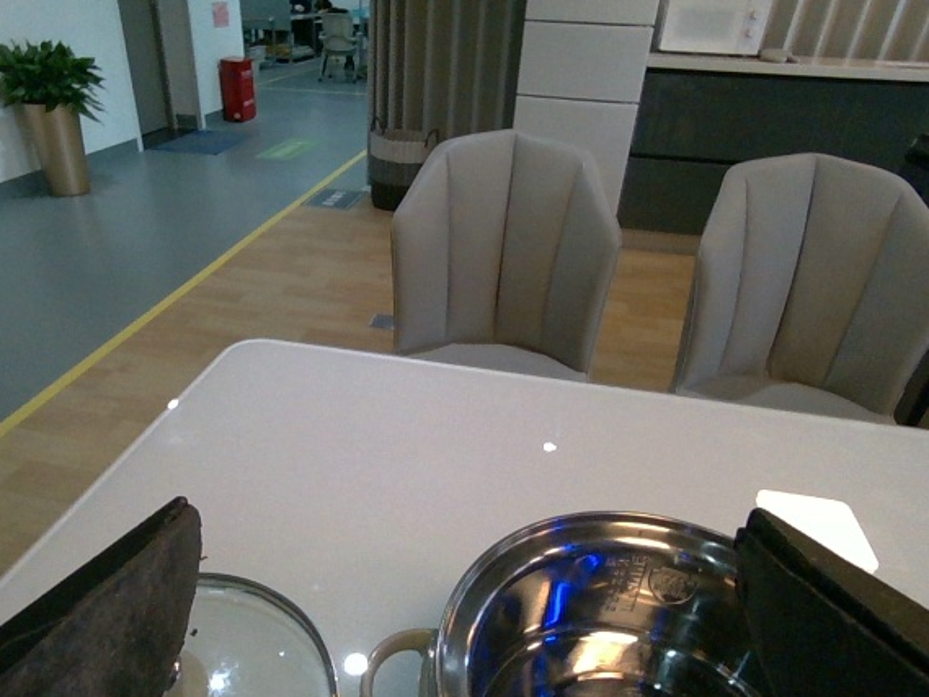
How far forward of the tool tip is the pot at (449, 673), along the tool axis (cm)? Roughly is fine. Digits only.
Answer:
13
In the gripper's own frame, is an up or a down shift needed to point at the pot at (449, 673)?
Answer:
down
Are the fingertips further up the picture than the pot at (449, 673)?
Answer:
yes
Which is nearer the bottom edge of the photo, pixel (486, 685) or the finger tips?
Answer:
pixel (486, 685)
